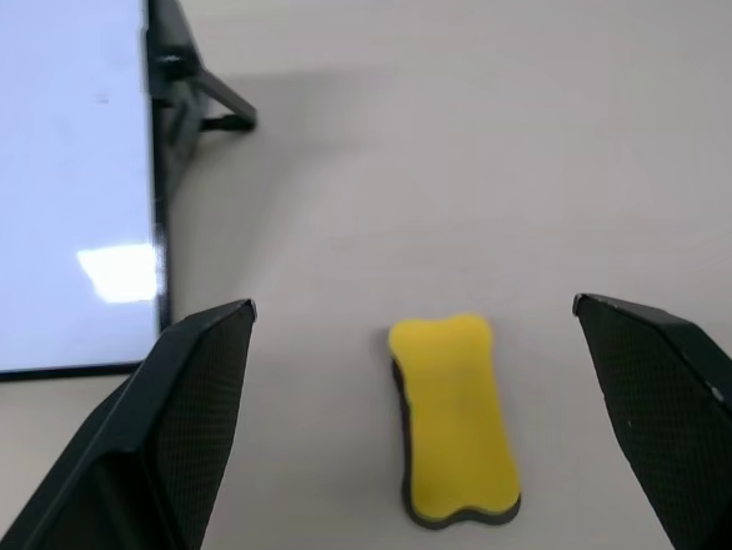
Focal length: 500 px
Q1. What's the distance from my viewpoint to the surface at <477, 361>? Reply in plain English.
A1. Looks like 18.1 cm.

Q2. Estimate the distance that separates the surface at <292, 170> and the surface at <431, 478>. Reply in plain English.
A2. It's about 16.8 cm.

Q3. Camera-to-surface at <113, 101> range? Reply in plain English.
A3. The camera is 19.9 cm from the surface at <113, 101>.

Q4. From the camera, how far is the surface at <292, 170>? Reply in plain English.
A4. Depth: 26.1 cm.

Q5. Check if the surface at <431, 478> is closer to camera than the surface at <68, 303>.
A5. yes

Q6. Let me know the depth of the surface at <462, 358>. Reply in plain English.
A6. 18.2 cm from the camera.

